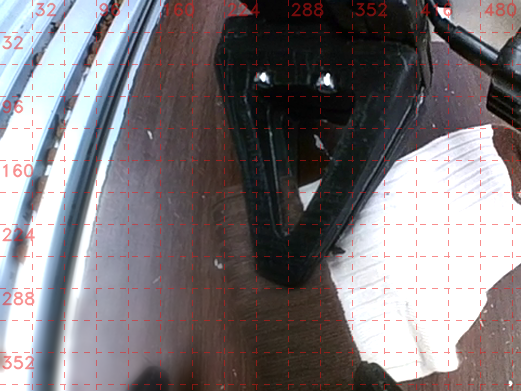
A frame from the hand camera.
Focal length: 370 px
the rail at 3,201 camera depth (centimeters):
13
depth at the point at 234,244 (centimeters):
14
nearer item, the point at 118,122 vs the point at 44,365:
point at 44,365
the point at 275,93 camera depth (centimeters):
11
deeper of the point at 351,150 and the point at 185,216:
point at 185,216
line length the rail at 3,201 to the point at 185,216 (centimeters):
8
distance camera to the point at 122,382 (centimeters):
11
